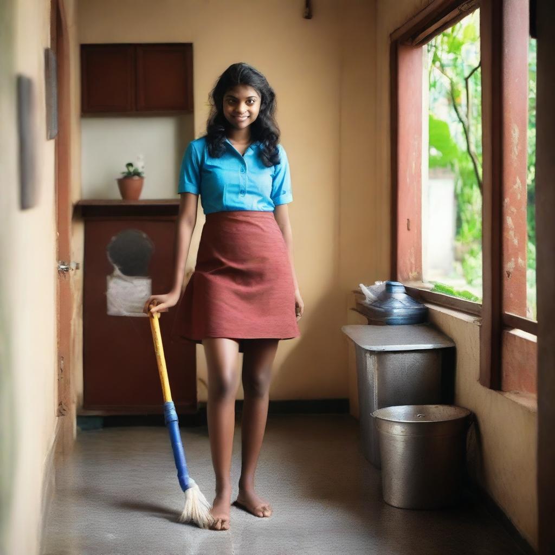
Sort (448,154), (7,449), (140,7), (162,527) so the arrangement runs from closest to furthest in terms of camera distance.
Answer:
(7,449) < (162,527) < (140,7) < (448,154)

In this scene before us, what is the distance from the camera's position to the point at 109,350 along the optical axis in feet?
14.9

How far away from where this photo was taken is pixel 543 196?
1995mm

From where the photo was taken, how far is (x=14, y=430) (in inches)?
73.7

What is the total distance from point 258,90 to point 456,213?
22.2ft

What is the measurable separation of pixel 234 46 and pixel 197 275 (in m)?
2.12

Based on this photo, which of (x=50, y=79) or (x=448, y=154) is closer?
(x=50, y=79)

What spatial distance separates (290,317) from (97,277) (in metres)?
1.94

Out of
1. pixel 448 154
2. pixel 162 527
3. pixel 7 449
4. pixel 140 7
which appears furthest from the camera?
pixel 448 154

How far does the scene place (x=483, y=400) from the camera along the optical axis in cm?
304

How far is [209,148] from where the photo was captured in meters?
2.88

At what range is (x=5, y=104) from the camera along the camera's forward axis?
68.4 inches

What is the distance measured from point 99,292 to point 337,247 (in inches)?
57.3

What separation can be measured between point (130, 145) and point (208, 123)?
1.74 metres

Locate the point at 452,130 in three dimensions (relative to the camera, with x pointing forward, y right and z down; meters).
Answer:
(7.00, 1.60, -1.35)

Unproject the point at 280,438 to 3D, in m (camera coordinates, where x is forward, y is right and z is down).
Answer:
(4.13, 0.02, 0.87)

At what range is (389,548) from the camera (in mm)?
2602

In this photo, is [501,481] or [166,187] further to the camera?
[166,187]

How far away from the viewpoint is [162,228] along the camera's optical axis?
178 inches

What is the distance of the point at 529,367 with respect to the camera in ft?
9.06

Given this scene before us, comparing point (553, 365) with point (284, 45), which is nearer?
point (553, 365)

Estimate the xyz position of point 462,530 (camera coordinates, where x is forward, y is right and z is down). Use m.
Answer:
(2.77, 0.67, 0.92)

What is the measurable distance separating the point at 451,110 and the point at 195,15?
3558mm
